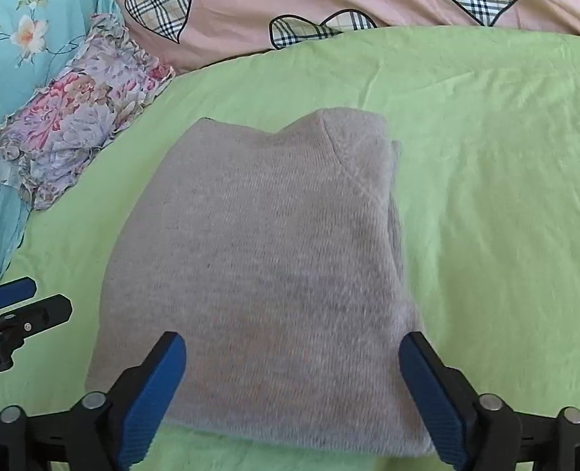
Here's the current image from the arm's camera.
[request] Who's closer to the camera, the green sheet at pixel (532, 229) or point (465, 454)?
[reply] point (465, 454)
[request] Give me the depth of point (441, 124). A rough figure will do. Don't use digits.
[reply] three hundred eleven millimetres
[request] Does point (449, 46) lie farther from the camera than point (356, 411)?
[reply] yep
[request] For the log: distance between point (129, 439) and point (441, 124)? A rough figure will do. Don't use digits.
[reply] three hundred sixty-six millimetres
